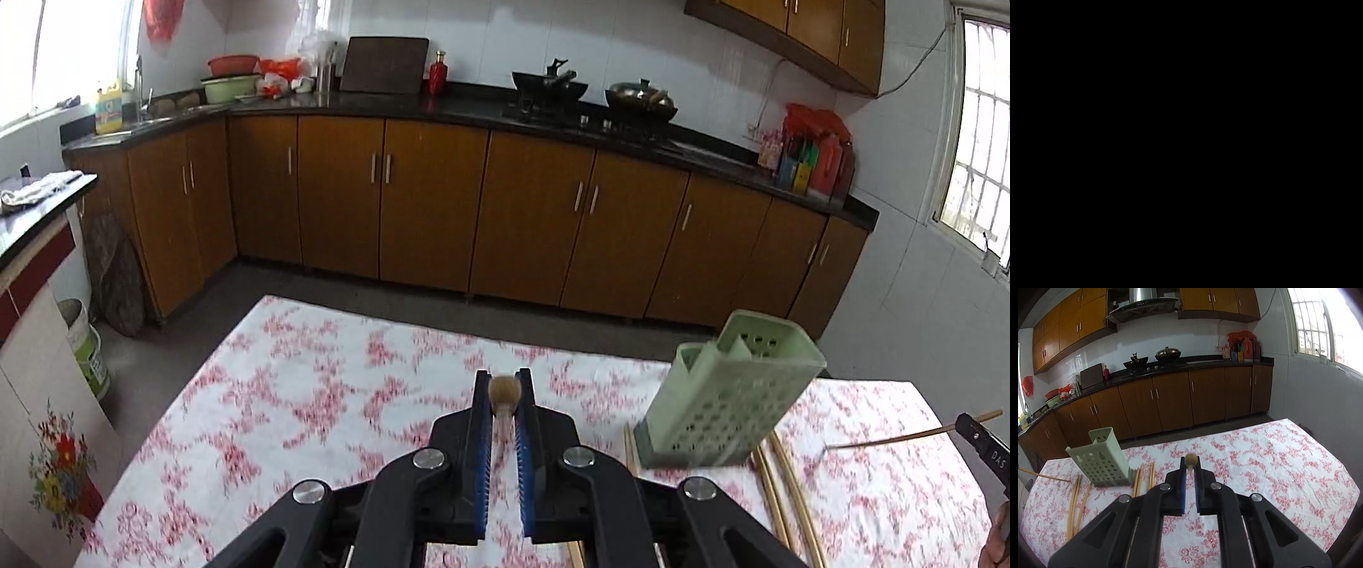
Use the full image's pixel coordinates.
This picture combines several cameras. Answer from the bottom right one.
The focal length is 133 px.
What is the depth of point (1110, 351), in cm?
138.5
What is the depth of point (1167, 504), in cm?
6.8
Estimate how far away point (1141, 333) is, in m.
1.374
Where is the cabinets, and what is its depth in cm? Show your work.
Position in the image: (1173, 400)
Edge pixels: (1157, 404), (1190, 399)
Span in pixels = √((1190 − 1157)² + (404 − 399)²) = 33 px
True span ≈ 36.8 cm
Distance = focal length × true span ÷ span in pixels = 133 × 36.8 ÷ 33 = 148.3 cm
